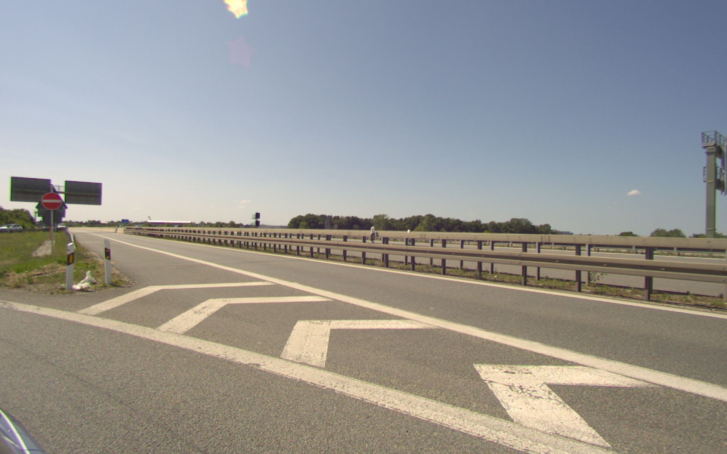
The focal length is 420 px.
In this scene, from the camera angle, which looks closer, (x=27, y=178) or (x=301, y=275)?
(x=301, y=275)

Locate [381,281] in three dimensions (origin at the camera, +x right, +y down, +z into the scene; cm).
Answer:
(42, 129, 1036)

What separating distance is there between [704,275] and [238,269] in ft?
37.2

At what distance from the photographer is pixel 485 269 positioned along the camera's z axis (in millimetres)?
13734

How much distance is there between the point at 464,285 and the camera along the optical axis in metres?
9.75

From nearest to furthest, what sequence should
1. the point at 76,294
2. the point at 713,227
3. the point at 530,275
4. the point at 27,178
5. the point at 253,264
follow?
1. the point at 76,294
2. the point at 530,275
3. the point at 253,264
4. the point at 713,227
5. the point at 27,178

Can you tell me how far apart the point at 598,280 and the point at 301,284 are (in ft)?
27.7

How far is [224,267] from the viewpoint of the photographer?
13608mm

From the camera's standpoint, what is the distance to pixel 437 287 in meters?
9.23

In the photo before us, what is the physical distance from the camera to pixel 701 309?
727cm

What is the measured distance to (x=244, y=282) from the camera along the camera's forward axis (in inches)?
399

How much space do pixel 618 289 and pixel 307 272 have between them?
7712 millimetres

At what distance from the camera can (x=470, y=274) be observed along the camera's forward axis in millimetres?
12755

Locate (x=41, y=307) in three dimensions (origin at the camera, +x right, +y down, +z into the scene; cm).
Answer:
(-589, 143, 762)

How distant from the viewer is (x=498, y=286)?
31.2 feet

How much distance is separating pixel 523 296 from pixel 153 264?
40.0 ft

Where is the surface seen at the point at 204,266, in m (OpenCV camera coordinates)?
(-5.19, 1.26, 13.74)

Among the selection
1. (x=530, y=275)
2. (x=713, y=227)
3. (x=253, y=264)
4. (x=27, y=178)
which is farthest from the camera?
(x=27, y=178)

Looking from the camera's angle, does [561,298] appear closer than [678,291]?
Yes

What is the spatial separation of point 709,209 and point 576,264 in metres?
37.4

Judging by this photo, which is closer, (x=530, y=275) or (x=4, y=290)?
(x=4, y=290)

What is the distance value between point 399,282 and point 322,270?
11.2 ft

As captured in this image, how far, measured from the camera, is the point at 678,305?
7.73 meters
